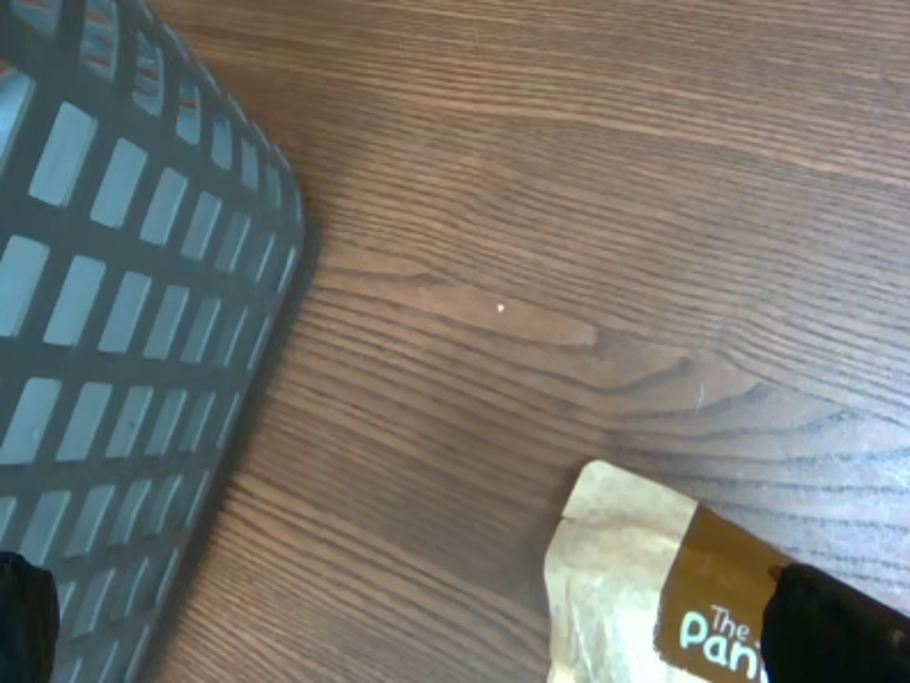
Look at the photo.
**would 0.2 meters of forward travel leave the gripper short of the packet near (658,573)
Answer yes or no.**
No

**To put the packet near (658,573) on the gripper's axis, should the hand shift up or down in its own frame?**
Down

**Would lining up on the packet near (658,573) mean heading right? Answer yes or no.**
Yes

